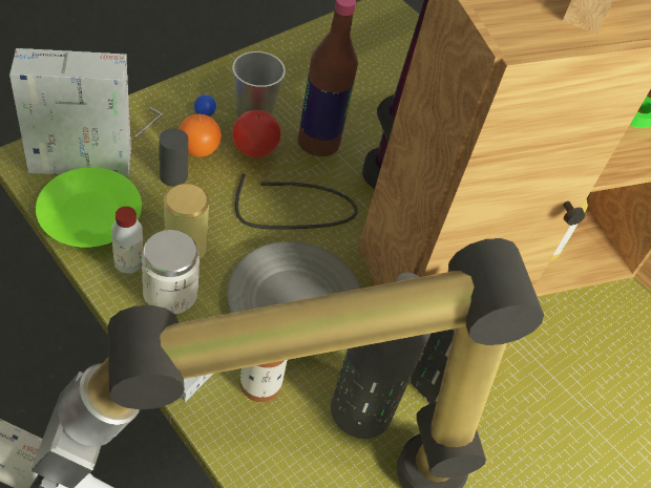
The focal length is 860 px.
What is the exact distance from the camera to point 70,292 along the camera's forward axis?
7.080ft

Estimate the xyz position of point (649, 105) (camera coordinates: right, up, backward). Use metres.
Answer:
(0.464, 0.199, -1.270)

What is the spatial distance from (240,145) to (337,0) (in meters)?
0.296

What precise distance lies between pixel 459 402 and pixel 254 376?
1.018ft

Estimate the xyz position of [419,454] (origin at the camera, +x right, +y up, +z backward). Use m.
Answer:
(0.121, -0.274, -1.130)

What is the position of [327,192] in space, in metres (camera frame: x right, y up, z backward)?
(0.002, 0.087, -1.459)

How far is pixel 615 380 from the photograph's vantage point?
1312 mm

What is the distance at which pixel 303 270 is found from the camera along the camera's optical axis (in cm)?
134.7

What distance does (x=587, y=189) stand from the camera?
1.145 m

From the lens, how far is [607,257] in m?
1.444

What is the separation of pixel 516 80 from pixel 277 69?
2.169ft

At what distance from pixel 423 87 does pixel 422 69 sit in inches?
0.86

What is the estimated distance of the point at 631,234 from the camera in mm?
1415

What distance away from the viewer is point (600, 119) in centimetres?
102.8

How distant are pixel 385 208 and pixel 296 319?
495 mm

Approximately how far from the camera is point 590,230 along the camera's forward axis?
1.476m

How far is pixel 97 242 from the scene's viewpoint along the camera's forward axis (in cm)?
130.5

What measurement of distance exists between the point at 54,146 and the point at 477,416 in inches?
30.89
